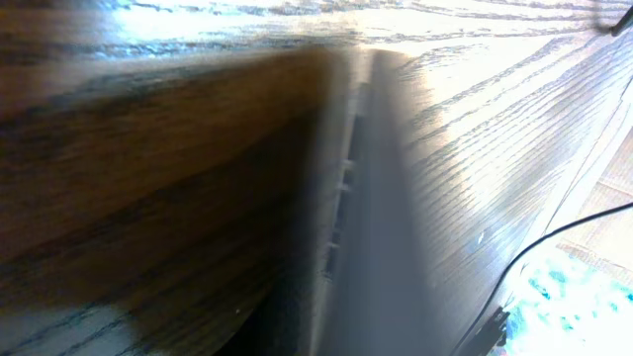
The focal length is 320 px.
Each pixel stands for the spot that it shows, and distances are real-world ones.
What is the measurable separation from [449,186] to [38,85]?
5.63 inches

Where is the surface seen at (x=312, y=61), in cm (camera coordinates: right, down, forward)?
(-0.1, -2.4, 6.6)

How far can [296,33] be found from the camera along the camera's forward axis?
6.0 centimetres

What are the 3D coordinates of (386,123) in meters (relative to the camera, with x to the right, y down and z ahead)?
(0.020, -0.016, 0.092)

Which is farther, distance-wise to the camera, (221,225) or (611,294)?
(611,294)

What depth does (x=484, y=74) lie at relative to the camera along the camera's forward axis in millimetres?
118

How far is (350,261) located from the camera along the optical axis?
0.117 metres

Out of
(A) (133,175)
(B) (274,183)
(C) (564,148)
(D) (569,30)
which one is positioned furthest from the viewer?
(C) (564,148)

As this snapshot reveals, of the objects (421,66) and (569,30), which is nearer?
(421,66)

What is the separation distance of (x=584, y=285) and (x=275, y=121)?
1090mm

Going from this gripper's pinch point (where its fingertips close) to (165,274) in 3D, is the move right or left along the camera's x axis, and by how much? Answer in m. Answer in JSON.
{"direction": "left", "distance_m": 0.030}

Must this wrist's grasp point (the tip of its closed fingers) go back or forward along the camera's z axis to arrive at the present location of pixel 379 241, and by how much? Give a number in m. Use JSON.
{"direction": "forward", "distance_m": 0.030}

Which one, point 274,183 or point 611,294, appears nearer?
point 274,183

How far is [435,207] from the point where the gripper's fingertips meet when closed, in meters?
0.078

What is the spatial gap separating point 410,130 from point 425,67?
0.76 inches

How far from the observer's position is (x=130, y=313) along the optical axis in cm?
6.5

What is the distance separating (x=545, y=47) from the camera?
144 millimetres

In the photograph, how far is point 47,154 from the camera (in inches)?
1.72

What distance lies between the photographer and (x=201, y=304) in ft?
0.250

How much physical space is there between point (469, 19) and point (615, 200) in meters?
0.923

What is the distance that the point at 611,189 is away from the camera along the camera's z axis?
2.432 feet

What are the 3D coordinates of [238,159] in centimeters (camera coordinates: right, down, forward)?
(-1.6, -0.4, 6.4)

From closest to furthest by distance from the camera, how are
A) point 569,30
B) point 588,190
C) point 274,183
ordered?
1. point 274,183
2. point 569,30
3. point 588,190

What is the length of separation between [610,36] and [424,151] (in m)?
0.200

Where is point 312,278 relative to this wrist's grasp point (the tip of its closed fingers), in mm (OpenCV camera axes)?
(-1, -1, 9)

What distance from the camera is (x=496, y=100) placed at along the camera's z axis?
0.135m

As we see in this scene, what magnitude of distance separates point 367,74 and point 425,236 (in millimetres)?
103
